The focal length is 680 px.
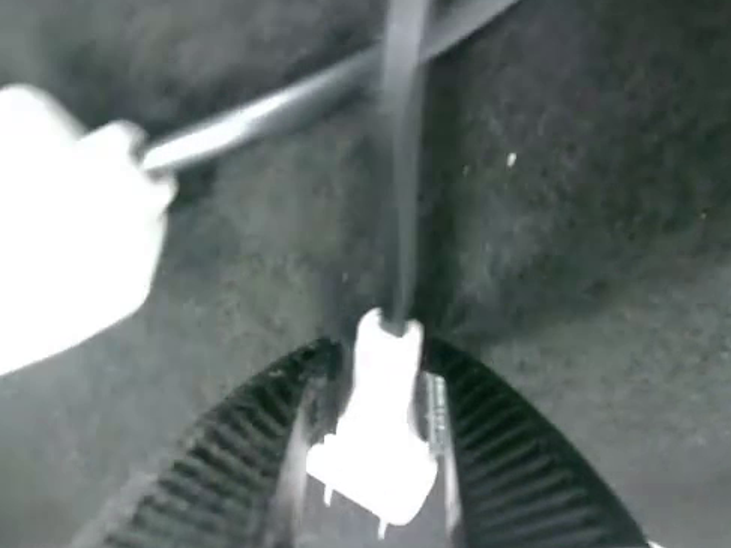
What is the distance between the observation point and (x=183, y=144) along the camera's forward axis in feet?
0.30

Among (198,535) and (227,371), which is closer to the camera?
(198,535)

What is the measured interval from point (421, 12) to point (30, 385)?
107 mm

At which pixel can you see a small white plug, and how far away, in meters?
[376, 446], 0.125 meters

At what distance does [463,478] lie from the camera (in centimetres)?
9.5

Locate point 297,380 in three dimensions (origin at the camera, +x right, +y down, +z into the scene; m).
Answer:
(-0.011, 0.018, 0.113)

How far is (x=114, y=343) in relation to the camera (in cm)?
12.7

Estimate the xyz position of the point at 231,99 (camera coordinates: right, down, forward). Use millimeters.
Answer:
(-17, -22, 89)

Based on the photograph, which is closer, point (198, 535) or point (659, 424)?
point (198, 535)

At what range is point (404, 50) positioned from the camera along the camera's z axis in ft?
0.27

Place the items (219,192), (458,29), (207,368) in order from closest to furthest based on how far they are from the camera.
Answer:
(458,29)
(219,192)
(207,368)

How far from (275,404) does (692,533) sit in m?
0.14

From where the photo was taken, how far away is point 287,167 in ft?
0.32

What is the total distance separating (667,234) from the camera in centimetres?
10.5

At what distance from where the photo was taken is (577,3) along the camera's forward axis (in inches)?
3.07

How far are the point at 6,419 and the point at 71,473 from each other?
0.078 feet

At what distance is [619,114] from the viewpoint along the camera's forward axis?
8.9 centimetres
